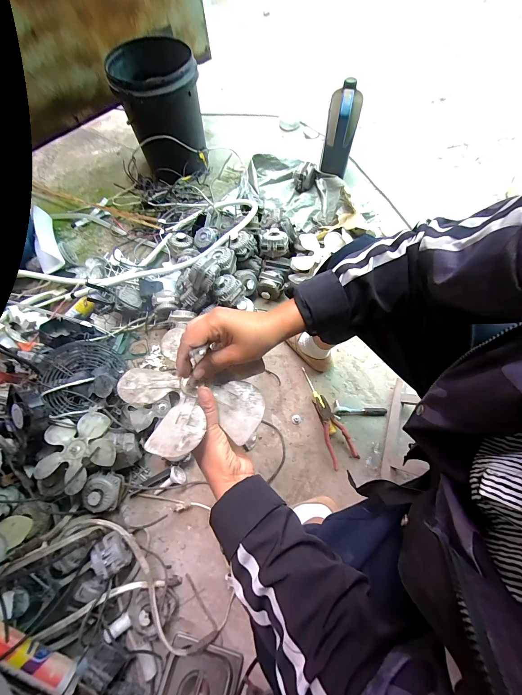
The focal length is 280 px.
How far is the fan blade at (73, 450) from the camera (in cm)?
69.9
